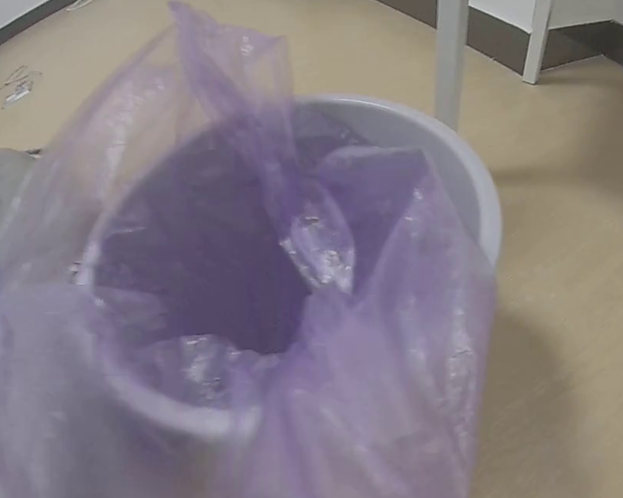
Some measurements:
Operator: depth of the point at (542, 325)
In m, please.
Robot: Roughly 0.372 m
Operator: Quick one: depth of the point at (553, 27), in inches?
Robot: Roughly 25.5 in
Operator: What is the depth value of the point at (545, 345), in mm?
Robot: Roughly 357 mm
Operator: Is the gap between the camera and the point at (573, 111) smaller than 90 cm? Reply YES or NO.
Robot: YES
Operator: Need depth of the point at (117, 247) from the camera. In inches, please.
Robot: Roughly 9.3 in
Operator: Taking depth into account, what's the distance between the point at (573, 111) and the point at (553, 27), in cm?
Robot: Roughly 19.5 cm
